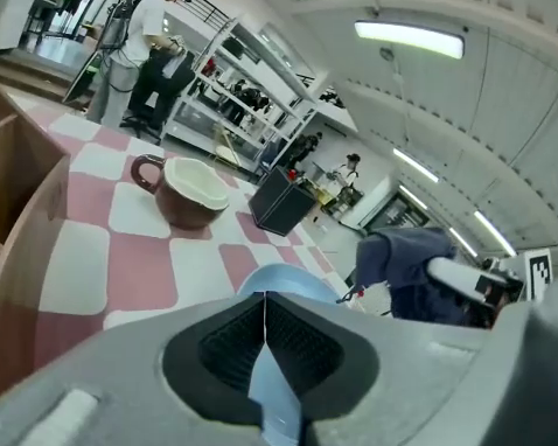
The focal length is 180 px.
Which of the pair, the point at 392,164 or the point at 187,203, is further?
the point at 392,164

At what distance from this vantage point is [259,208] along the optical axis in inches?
14.58

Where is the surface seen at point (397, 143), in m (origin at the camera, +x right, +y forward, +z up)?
(2.944, 3.655, 1.896)

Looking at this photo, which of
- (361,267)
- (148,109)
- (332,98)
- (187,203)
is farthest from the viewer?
(332,98)

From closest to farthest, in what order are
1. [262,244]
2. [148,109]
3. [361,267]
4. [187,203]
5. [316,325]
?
[316,325]
[187,203]
[361,267]
[262,244]
[148,109]

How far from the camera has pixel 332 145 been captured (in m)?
4.960

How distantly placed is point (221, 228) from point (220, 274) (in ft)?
0.301

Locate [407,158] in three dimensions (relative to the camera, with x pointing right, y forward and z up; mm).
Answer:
(2900, 3323, 1379)

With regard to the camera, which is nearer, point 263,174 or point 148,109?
point 148,109

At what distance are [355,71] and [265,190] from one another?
12.219 feet

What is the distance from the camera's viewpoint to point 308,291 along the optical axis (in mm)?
268

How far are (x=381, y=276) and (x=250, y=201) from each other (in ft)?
0.999

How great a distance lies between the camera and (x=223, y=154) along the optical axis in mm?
1680

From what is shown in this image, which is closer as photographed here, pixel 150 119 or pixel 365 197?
pixel 150 119

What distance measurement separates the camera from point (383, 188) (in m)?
4.789

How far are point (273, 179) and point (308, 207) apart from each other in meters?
0.095

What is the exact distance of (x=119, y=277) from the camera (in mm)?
121

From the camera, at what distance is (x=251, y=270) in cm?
25.7

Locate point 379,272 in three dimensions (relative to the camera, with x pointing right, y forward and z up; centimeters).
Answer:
(12.5, 20.2, -6.3)

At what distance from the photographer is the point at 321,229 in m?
3.716

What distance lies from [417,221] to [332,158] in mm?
3191

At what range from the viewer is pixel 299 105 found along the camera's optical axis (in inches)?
117.57

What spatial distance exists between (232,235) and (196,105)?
2478 mm
